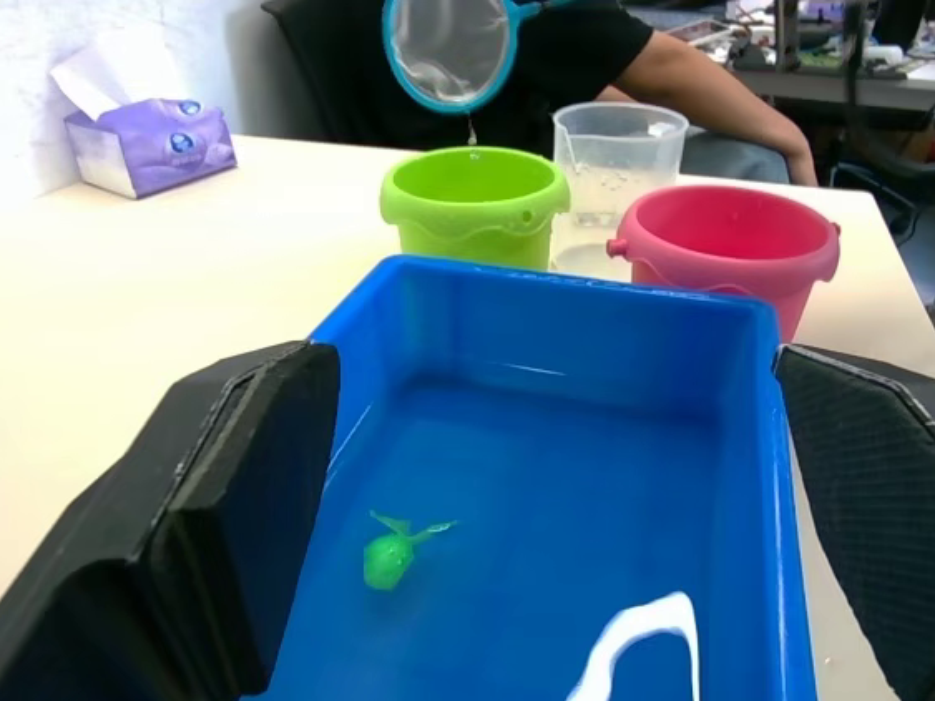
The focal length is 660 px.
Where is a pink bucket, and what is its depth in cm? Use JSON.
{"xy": [719, 240], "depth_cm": 39.7}
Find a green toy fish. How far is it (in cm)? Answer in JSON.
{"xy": [387, 555], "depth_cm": 24.4}
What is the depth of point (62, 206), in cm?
63.2
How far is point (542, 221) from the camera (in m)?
0.367
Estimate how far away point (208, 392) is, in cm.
7.0
